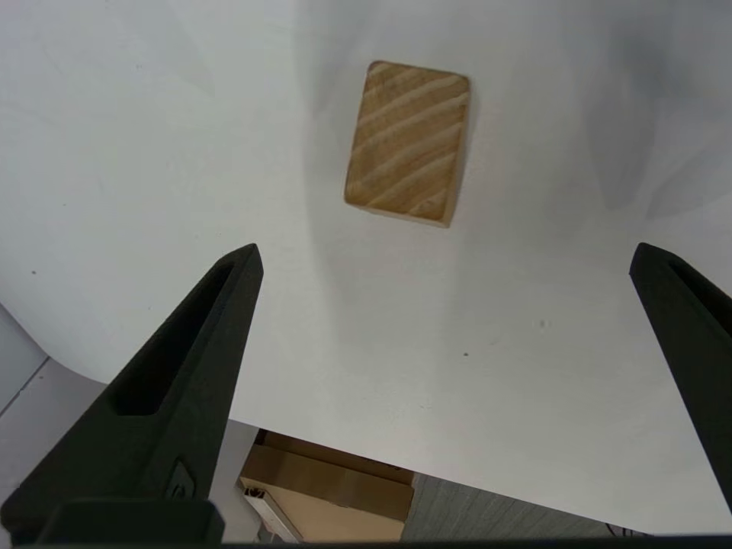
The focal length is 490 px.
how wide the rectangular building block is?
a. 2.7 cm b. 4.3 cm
a.

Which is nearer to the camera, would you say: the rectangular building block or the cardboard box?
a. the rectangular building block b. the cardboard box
a.

